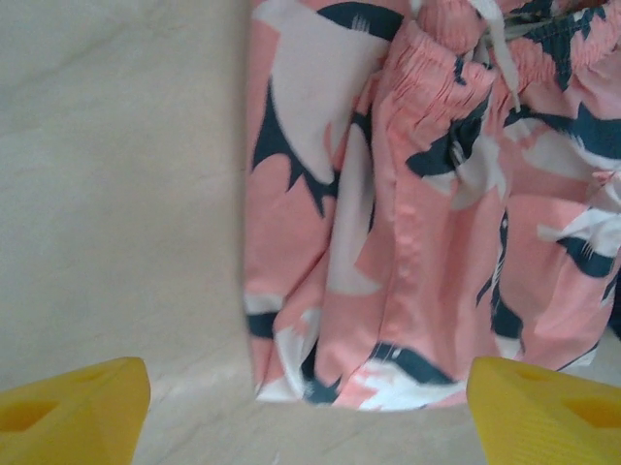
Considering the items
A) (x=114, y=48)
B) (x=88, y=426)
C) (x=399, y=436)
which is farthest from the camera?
(x=399, y=436)

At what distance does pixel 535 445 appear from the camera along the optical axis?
0.07 metres

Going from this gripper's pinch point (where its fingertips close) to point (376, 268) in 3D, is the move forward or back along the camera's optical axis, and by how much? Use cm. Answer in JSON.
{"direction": "forward", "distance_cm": 8.1}

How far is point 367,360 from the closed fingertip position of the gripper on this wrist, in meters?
0.09

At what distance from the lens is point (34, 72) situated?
0.14 metres

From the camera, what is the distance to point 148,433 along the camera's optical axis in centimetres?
18.6

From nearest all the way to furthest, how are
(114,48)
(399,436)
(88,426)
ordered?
(88,426), (114,48), (399,436)

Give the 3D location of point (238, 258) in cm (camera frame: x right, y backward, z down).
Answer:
(-3.3, -18.9, 1.2)

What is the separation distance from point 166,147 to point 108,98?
2.9cm

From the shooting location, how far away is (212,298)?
187 millimetres

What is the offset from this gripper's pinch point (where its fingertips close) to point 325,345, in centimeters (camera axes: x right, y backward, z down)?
(0.9, -8.2, 1.6)

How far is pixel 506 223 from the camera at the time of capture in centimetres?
18.9

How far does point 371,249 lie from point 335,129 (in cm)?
6.0

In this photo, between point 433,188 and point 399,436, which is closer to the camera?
point 433,188

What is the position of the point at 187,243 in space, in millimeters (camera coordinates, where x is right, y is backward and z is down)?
(-55, -178, 5)

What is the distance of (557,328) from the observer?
0.854 feet

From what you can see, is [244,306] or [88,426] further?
[244,306]

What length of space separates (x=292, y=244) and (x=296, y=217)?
0.01 m

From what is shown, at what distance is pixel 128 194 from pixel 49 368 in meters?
0.08

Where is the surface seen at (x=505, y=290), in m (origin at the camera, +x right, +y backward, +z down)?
(0.115, -0.217, 0.032)

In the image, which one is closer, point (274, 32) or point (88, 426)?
point (88, 426)

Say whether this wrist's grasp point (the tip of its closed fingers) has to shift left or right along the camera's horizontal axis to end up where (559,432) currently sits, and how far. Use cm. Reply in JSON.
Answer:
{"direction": "right", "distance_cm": 4.1}

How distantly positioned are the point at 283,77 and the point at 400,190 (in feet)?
0.25

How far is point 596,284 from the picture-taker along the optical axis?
23.1 centimetres

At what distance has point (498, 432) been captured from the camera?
8.1 cm

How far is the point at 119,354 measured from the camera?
174 mm

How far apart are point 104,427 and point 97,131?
12.2 cm
